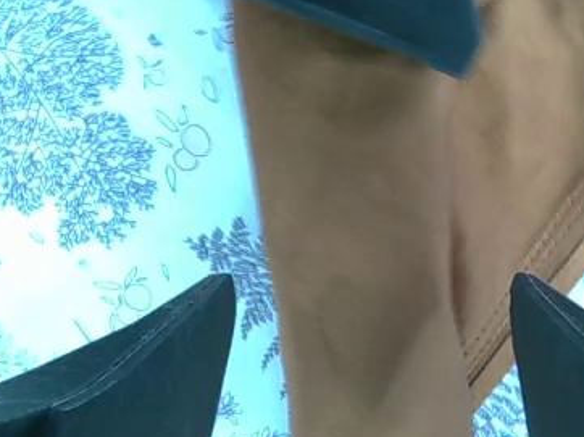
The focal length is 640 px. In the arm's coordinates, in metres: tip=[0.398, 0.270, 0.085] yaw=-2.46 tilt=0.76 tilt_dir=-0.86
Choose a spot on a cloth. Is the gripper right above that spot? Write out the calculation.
Cloth: at (413, 184)
Where the gripper would land: (375, 259)
Gap right in the picture ≈ 0.011 m
Gap up in the picture ≈ 0.022 m
Picture right, in the arm's axes = (cos(yaw), sin(yaw)) = (cos(-2.46), sin(-2.46)) = (-0.777, -0.630)
Picture up, in the arm's axes = (-sin(yaw), cos(yaw)) = (0.630, -0.777)
Move = gap right × picture right + gap up × picture up = 0.011 × (-0.777, -0.630) + 0.022 × (0.630, -0.777) = (0.005, -0.024) m
Target = tip + move = (0.398, 0.270) + (0.005, -0.024) = (0.403, 0.246) m
Distance to move = √(0.005² + (-0.024)²) = 0.025 m
Lined up (within 0.02 m)? 0.025 ≥ 0.02, so no
